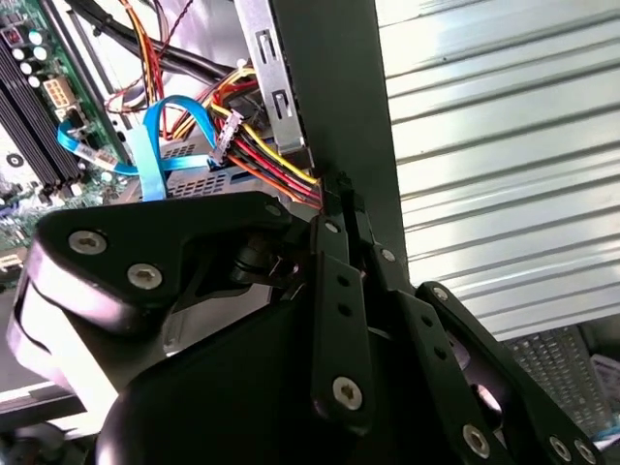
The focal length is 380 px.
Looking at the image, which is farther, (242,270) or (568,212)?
(568,212)

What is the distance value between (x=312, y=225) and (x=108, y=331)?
0.067m

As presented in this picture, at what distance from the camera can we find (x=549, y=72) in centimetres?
33.0

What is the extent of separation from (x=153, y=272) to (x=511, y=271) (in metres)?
0.469

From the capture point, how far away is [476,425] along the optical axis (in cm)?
7.0

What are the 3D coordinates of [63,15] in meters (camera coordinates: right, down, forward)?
(-0.174, -0.152, 0.268)

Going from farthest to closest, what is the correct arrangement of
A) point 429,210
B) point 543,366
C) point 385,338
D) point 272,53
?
point 543,366 → point 429,210 → point 272,53 → point 385,338

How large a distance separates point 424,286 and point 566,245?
1.348 feet

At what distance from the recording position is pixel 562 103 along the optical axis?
0.346 metres

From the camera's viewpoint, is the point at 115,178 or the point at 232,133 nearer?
the point at 232,133

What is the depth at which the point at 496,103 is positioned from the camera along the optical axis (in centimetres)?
34.1

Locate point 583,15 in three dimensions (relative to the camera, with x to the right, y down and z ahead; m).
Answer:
(0.222, -0.174, 0.307)

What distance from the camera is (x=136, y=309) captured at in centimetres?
6.6

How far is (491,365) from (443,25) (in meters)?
0.289

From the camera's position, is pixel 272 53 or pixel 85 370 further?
pixel 272 53

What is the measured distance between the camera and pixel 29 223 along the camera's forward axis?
0.342 m

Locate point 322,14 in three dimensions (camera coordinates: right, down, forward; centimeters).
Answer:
(0.5, -7.7, 13.6)

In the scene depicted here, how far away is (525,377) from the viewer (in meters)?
0.097

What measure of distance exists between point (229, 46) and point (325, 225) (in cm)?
23.0

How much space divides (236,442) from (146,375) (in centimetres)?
1.8

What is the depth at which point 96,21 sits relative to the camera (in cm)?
22.5

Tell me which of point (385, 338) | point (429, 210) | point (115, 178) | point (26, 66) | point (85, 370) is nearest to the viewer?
point (85, 370)

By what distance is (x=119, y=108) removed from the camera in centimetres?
29.1
